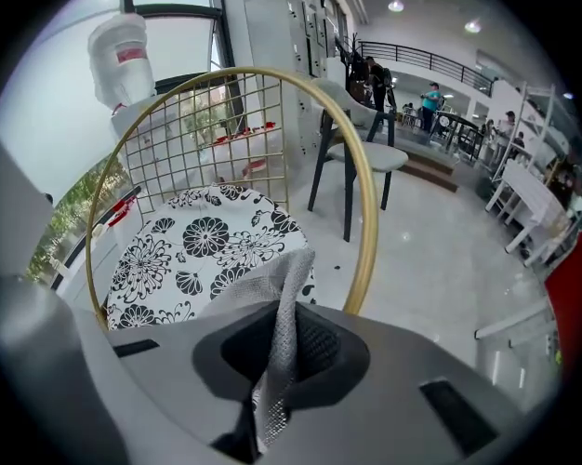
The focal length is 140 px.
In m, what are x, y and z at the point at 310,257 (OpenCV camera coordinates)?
(0.016, 0.021, 0.119)

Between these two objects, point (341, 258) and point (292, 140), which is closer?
point (341, 258)

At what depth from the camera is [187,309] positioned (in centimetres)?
17.0

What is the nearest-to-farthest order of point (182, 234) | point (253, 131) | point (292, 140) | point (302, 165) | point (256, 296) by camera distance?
point (256, 296)
point (182, 234)
point (253, 131)
point (292, 140)
point (302, 165)

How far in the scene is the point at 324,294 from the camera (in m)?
0.604

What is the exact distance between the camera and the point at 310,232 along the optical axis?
0.853m

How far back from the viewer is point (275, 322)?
0.089 meters

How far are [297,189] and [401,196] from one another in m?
0.947

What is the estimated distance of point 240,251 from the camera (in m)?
0.213

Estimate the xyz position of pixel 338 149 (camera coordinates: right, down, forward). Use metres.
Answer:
(0.238, -0.410, 0.620)

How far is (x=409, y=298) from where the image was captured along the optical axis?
54.0 cm

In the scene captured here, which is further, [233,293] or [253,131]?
[253,131]

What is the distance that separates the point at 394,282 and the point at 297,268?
75.3cm

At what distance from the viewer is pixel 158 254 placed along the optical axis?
0.726 ft

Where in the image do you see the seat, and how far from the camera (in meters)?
(193,253), 0.228 meters

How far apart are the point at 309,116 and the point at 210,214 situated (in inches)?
60.93

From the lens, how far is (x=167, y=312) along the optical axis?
16.4 centimetres

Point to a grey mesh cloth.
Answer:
(284, 320)

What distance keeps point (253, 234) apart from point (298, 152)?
1.386m
